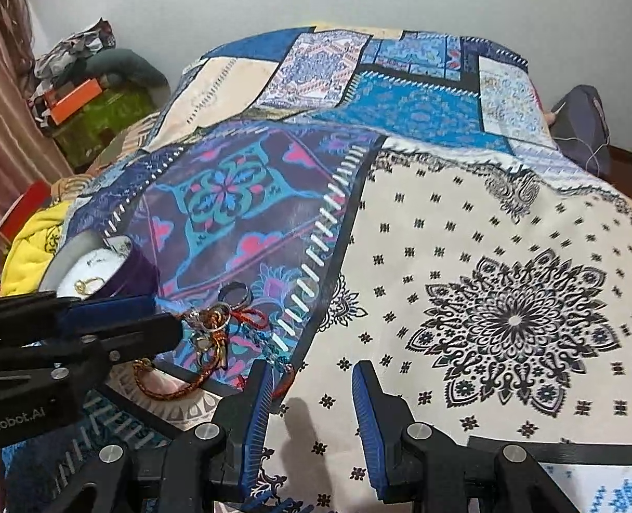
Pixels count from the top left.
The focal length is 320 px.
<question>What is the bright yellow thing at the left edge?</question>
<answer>A piece of yellow fabric</answer>
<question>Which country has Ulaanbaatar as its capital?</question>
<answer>Ulaanbaatar is the capital of Mongolia.</answer>
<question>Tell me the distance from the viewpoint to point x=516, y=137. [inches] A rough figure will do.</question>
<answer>15</answer>
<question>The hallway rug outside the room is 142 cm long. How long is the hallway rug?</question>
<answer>The hallway rug is 142 cm long.</answer>
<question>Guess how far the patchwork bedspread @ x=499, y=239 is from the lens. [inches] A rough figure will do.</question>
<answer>7</answer>
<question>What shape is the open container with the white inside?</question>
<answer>Round</answer>
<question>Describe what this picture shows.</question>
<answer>Black robot grippers reach over a bed with a patterned patchwork cover, where a small pile of bracelets lies beside a round dark container and other belongings sit around the edges.</answer>
